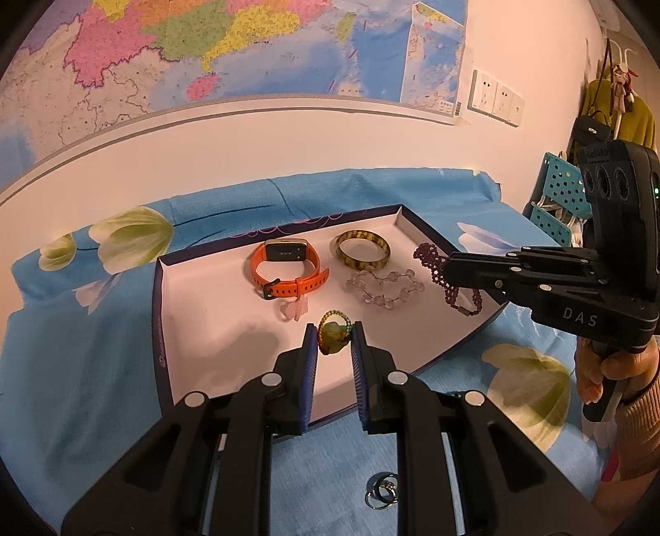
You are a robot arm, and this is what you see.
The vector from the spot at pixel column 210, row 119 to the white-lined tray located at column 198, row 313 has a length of 216 millimeters.
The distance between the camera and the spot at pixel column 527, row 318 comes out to 228 millimeters.
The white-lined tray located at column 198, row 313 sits 198 millimeters from the camera.
